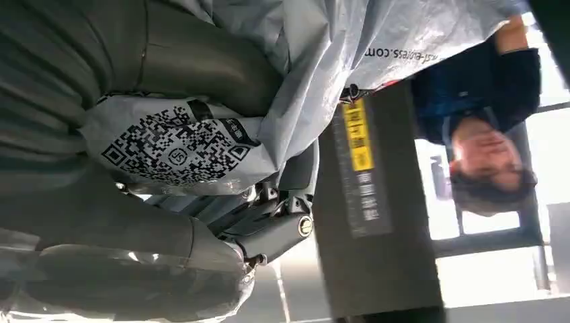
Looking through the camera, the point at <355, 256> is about 38 cm away.
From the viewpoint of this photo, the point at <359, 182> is 37 cm away.
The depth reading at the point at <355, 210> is 37 cm.
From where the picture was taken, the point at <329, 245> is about 38 cm away.
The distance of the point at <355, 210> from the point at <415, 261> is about 10 cm.
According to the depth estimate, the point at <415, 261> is 37 cm from the camera.
